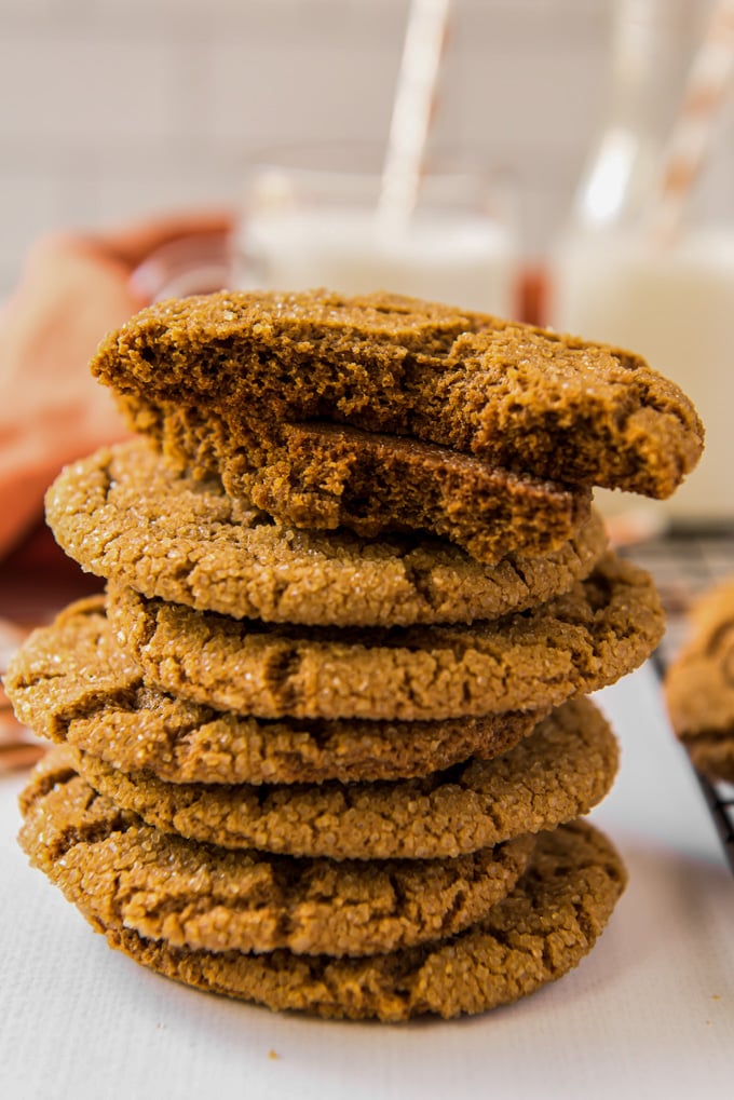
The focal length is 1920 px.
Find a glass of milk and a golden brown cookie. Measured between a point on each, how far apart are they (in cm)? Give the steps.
Glass of milk: pixel (370, 246), depth ≈ 46.2 cm
Golden brown cookie: pixel (396, 410), depth ≈ 26.1 cm
Offset in the image plane ≈ 5.4 cm
Depth offset = 46.2 − 26.1 = 20.1 cm
Total distance = √(offset in the image plane² + depth offset²) = √(5.4² + 20.1²) = 20.8 cm
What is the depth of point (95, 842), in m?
0.27
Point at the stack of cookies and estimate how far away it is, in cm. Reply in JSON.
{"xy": [348, 650], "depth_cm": 25.3}
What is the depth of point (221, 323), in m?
0.26
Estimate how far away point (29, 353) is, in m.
0.47
